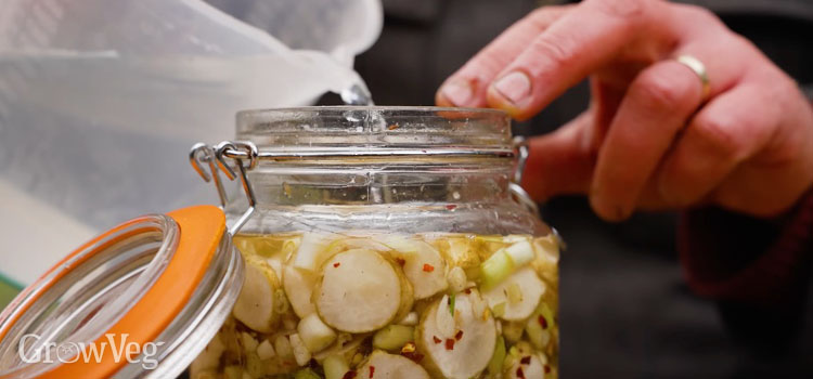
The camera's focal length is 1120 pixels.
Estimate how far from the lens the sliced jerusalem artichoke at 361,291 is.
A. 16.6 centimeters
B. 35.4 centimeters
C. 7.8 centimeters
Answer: B
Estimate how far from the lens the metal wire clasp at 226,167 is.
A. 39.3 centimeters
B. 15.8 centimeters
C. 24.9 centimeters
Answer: A
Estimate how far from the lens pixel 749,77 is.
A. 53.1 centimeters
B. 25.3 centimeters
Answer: A
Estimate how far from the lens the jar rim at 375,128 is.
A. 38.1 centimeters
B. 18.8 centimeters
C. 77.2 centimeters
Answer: A
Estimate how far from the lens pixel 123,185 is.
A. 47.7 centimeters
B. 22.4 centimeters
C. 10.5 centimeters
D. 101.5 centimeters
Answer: A
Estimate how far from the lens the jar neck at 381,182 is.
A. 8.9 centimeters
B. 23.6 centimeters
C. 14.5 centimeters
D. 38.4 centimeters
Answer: D
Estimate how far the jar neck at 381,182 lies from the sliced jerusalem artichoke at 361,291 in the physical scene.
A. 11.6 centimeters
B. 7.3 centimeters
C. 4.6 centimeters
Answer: C
